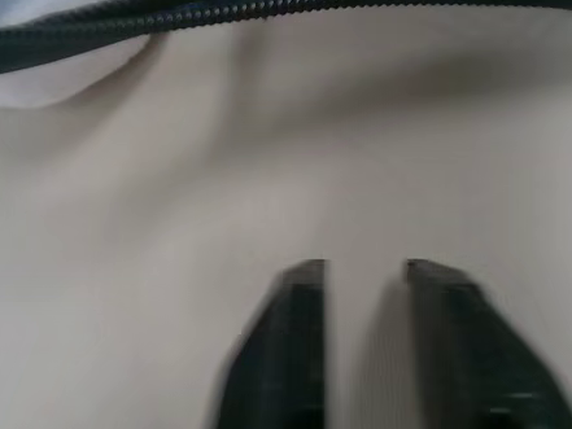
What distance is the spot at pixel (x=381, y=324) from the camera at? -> 10.0 centimetres.
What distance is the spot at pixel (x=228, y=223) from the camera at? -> 12.8 centimetres.
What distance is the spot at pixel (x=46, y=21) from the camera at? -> 10.4 centimetres.
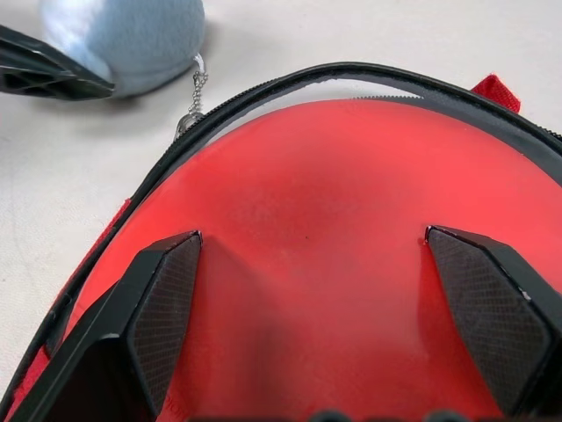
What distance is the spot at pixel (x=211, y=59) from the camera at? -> 18.5 centimetres.
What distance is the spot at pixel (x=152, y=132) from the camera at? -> 16.3 centimetres.
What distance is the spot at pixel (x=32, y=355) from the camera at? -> 10.2 centimetres.
